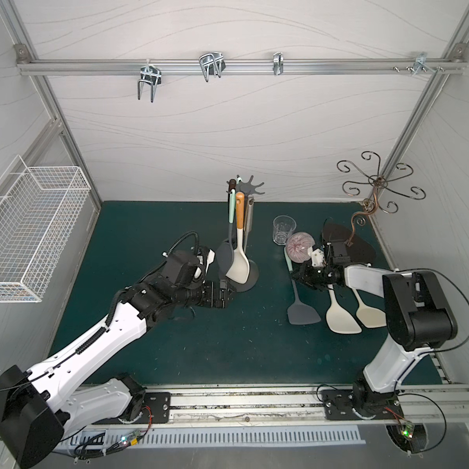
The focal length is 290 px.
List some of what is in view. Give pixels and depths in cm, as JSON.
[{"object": "cream spoon wooden handle", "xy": [239, 272], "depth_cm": 89.5}, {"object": "steel turner metal handle", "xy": [249, 204], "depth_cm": 70.4}, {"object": "cream spatula wooden handle", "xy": [339, 319], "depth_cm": 88.7}, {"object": "grey utensil rack stand", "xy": [247, 188], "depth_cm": 71.5}, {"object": "bronze scroll hook stand", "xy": [373, 177], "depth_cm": 86.7}]
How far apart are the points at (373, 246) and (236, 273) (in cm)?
56.5
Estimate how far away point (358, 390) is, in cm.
67.1
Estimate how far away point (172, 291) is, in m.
0.580
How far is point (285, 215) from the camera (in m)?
1.083
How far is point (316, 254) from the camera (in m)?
0.941
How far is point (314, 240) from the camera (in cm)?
103.4
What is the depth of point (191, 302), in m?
0.642
